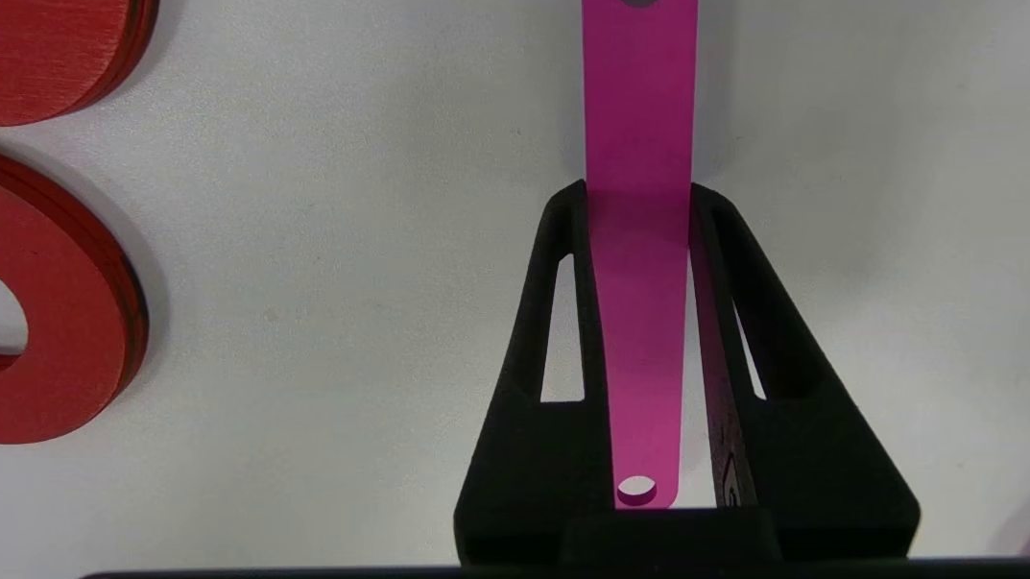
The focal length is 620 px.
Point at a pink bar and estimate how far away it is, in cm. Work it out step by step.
Pixel: (640, 82)
Edge pixels: (589, 212), (689, 212)
Span in pixels = 689 - 589 = 100 px
Actual span: about 1.8 cm
Depth = focal length * actual span / span in pixels = 620 * 1.8 / 100 = 11.2 cm
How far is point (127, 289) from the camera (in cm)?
13.4
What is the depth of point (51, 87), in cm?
11.4
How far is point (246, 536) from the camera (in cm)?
16.6
